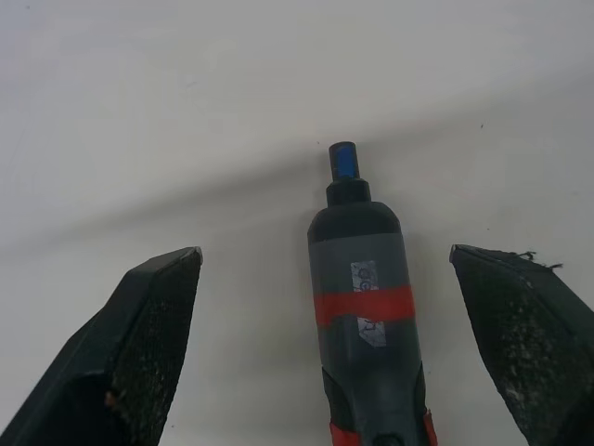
Q: Say how far the screwdriver seen at [363, 308] is from the surface at [301, 277]. Answer in a sentence.
A: The surface at [301, 277] lies at a distance from the screwdriver seen at [363, 308] of about 0.03m.
Q: Give me the depth of the screwdriver seen at [363, 308]. Answer in a sentence.
A: Measured from the camera, the screwdriver seen at [363, 308] is 0.12m away.
Q: Give me the depth of the surface at [272, 166]. Answer in a sentence.
A: Looking through the camera, the surface at [272, 166] is about 0.16m away.
